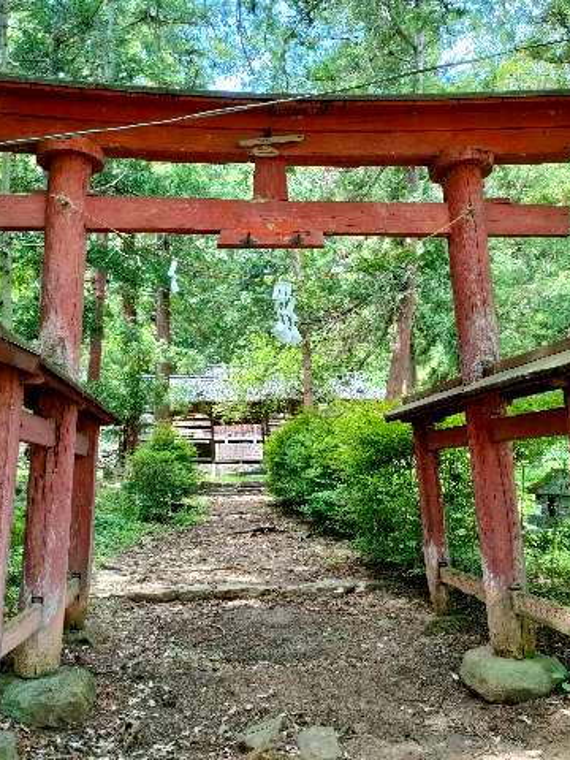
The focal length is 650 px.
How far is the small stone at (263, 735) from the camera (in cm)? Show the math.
Opposite edges: (237, 739), (284, 716)
Physical span ≈ 30.3 cm
Span in the image = sqrt((284 - 237)^2 + (739 - 716)^2) = 52 px
Distance = focal length * physical span / span in the image = 650 * 30.3 / 52 = 378.8 cm
